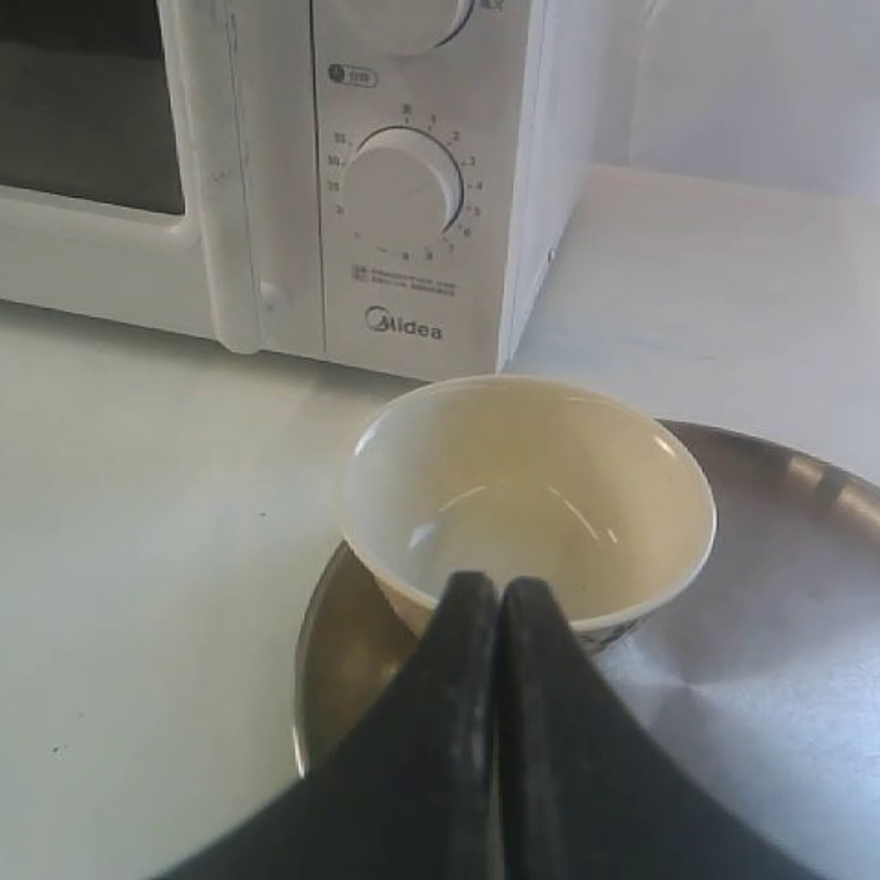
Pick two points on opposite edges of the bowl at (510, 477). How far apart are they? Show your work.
True span ≈ 12.5 cm
Opposite edges: (340, 492), (714, 528)
Span in pixels = √((714 − 340)² + (528 − 492)²) = 376 px
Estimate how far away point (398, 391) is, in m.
0.445
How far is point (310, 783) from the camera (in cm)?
7.1
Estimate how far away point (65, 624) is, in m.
0.314
